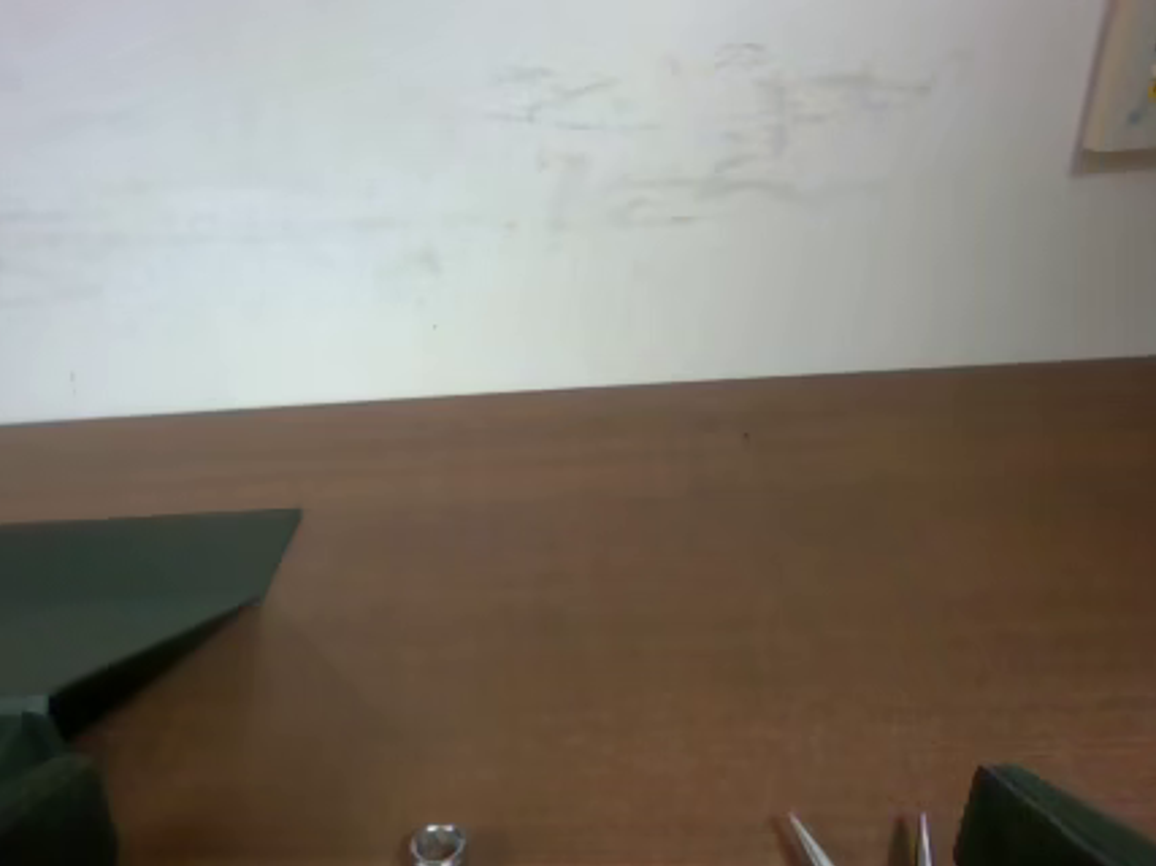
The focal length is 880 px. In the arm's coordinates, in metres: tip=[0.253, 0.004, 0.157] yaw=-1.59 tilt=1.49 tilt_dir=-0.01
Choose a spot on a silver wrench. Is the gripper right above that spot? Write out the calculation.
Silver wrench: pixel (437, 848)
Going straight down, the gripper lands: below the image
Offset right in the image ≈ -0.046 m
Offset up in the image ≈ 0.131 m
Image right, in the arm's axes = (cos(yaw), sin(yaw)) = (cos(-1.59), sin(-1.59)) = (-0.019, -1.000)
Image up, in the arm's axes = (-sin(yaw), cos(yaw)) = (1.000, -0.019)
Move = offset right × image right + offset up × image up = -0.046 × (-0.019, -1.000) + 0.131 × (1.000, -0.019) = (0.132, 0.044) m
Target = tip + move = (0.253, 0.004) + (0.132, 0.044) = (0.385, 0.048) m
Length of the move = √(0.132² + 0.044²) = 0.139 m
Lined up (within 0.02 m)? 0.139 ≥ 0.02, so no
